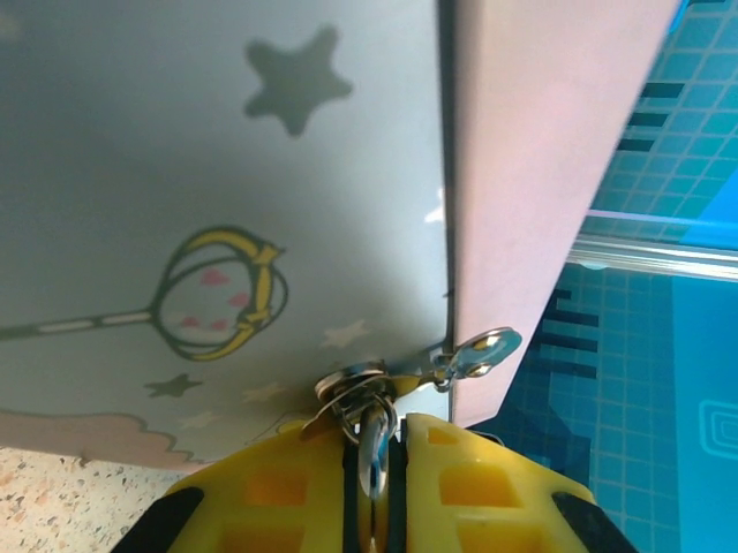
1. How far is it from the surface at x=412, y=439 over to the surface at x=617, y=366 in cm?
72.7 centimeters
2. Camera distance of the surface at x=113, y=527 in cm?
16.6 centimeters
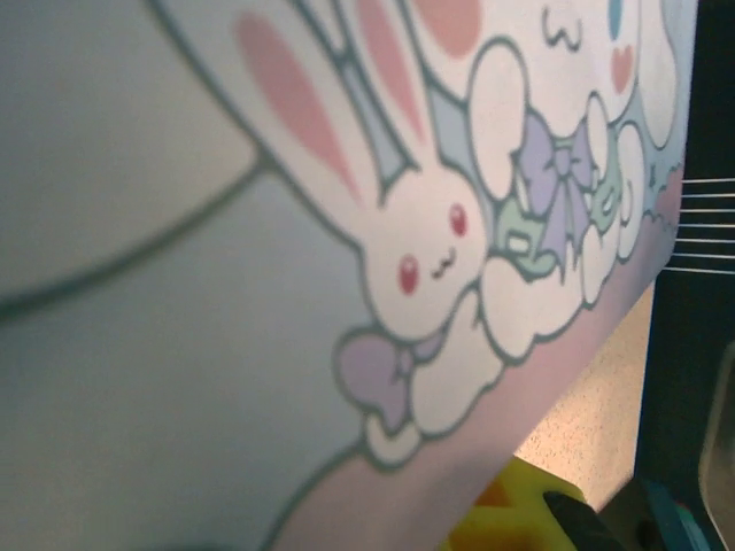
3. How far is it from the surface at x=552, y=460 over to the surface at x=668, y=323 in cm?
38.2 centimeters
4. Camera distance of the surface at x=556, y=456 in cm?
29.5 centimeters
